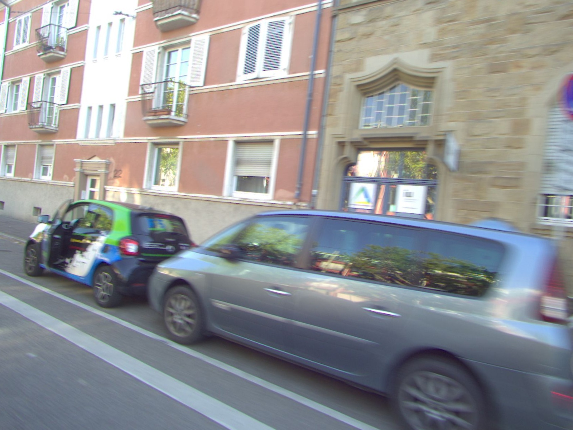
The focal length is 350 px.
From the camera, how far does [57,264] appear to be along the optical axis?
619cm

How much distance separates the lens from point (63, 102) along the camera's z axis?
15.1 m

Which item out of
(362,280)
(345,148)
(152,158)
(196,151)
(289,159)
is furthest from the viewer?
(152,158)

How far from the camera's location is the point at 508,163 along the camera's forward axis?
642 cm

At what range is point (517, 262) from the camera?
2.57 metres

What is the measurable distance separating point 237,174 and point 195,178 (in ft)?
4.84

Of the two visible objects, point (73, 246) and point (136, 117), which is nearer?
point (73, 246)

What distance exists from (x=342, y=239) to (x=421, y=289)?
2.55 ft

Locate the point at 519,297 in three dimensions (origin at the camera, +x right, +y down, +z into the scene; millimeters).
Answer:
(1674, 574, 2513)

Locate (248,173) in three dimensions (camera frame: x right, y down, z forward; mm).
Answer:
(-1061, -1098, 9830)

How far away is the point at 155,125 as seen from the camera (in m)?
11.5

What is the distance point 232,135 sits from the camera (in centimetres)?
993

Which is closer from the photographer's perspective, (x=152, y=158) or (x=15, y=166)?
(x=152, y=158)

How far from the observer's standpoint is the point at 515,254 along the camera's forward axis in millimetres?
2524

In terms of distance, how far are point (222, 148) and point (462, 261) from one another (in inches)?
331

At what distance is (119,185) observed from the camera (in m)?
12.7

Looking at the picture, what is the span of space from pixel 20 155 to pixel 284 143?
15074 mm

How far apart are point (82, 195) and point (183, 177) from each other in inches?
230

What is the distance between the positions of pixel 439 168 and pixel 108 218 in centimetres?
631

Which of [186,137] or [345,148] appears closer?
[345,148]

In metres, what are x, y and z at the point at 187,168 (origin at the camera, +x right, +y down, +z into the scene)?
(-3.04, -1.36, 10.90)

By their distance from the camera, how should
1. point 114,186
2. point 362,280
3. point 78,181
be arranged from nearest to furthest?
point 362,280, point 114,186, point 78,181

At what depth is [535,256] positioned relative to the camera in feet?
8.37
